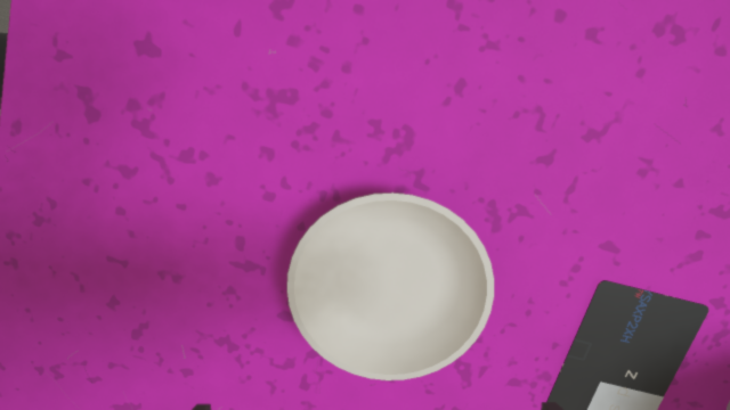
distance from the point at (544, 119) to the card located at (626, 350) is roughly 4.8 inches
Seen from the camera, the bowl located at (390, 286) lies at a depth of 8.4 inches.
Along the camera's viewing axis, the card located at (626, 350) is 8.7 inches out.
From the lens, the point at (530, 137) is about 7.7 inches away.
